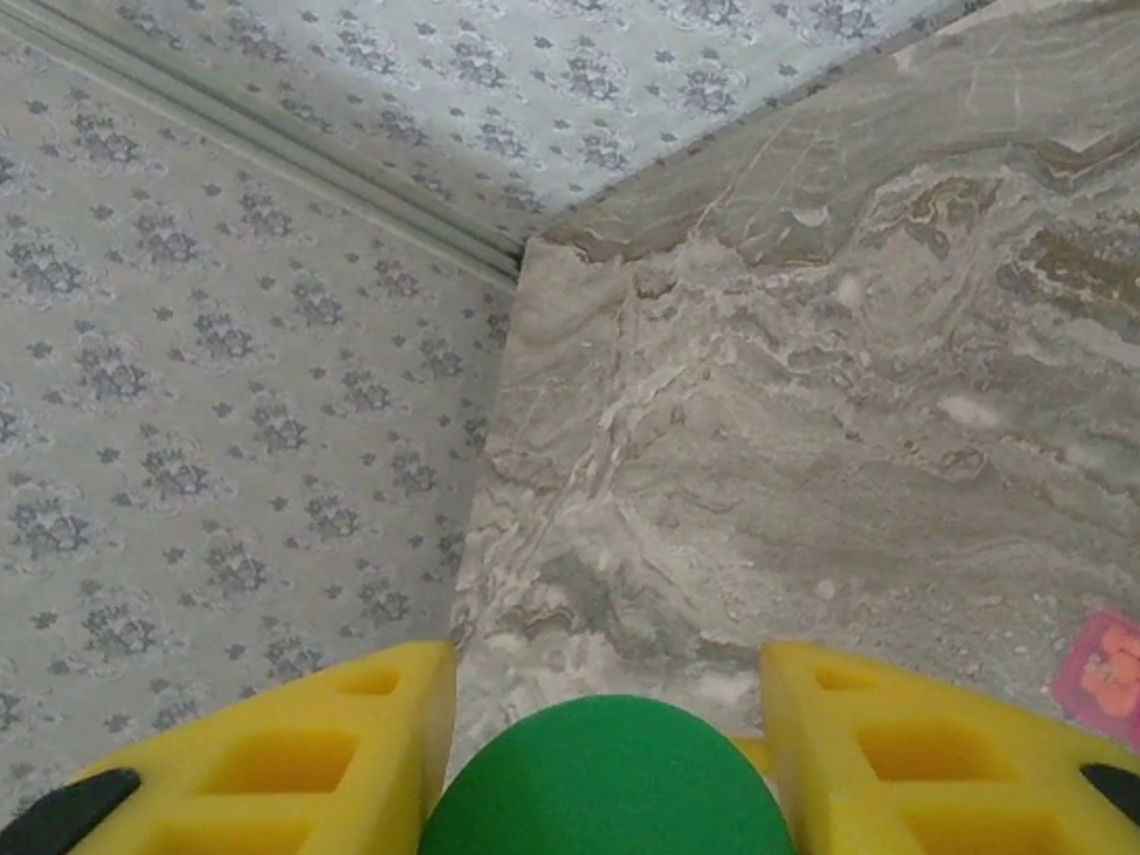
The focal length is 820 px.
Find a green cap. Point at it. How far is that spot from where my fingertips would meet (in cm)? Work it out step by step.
Where the fingertips would meet: at (608, 678), depth ≈ 9.3 cm
Green cap: at (607, 795), depth ≈ 7.6 cm
Forward = object depth − fingertip depth = 7.6 − 9.3 = -1.7 cm
Right of the fingertips ≈ 0.0 cm
Down from the fingertips ≈ 0.4 cm
Total distance = √(forward² + right² + down²) = √((-1.7)² + 0.0² + 0.4²) = 1.7 cm
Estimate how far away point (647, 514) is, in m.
0.540
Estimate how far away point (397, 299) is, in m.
0.774
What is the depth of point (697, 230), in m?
0.608
